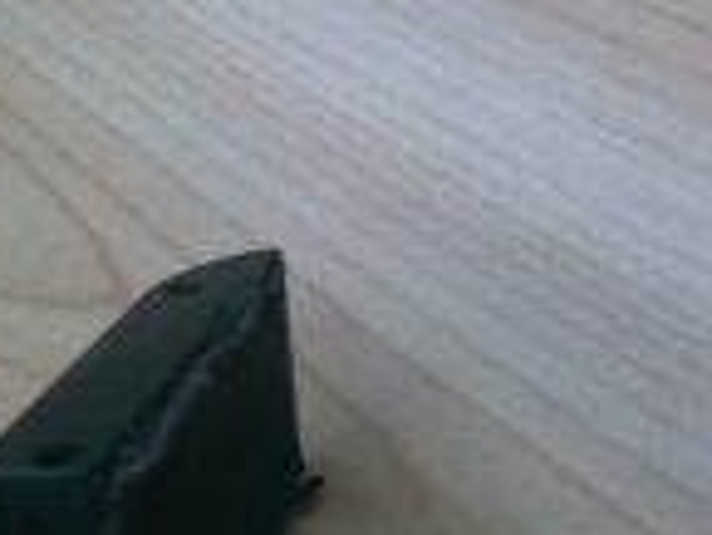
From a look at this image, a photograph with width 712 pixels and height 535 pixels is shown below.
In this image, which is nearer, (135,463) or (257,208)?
(135,463)

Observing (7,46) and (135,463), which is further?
(7,46)

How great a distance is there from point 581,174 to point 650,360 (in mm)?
24

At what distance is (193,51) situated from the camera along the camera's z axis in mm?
135

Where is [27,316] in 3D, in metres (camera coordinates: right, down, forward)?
(-0.033, 0.005, 0.121)

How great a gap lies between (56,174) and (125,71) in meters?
0.02

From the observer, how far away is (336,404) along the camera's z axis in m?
0.11

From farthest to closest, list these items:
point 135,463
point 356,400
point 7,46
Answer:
point 7,46 > point 356,400 > point 135,463

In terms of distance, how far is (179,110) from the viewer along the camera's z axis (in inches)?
5.17

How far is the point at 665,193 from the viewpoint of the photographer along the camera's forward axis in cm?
11.4

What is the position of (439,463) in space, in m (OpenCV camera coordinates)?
(0.008, 0.019, 0.105)

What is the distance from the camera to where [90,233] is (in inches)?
4.92

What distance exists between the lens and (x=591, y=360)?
4.21 inches

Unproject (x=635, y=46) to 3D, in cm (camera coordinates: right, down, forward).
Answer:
(3.4, -2.7, 12.5)

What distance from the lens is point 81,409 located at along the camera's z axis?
0.228 ft

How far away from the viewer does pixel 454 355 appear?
11.0 cm

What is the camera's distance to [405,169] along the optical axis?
122 mm

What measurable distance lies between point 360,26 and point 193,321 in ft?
0.21

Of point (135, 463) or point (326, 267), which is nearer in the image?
point (135, 463)

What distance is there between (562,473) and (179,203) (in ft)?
0.17

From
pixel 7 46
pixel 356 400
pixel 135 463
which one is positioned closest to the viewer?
pixel 135 463

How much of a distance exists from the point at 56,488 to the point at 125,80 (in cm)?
8.1
